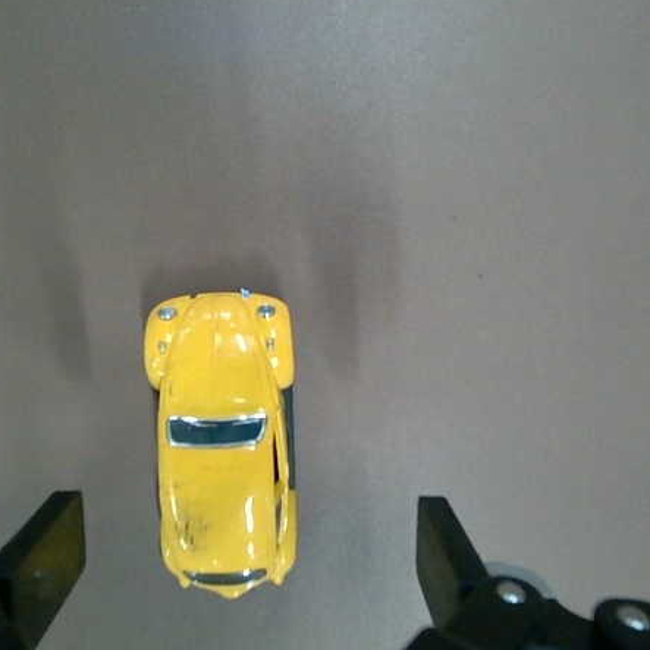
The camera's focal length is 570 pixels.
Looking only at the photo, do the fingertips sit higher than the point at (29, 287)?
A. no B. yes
A.
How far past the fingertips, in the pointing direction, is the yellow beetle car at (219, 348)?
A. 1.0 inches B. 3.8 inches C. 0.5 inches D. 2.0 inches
C.
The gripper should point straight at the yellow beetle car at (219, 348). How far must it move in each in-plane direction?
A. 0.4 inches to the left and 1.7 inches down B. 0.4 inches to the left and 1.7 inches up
B.
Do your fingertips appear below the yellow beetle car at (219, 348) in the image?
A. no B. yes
B.
